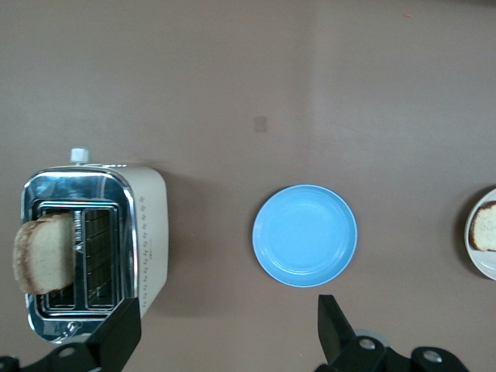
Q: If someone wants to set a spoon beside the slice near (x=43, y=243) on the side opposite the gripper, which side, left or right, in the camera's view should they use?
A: Left.
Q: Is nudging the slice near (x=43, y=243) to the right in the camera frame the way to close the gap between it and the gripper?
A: Yes.
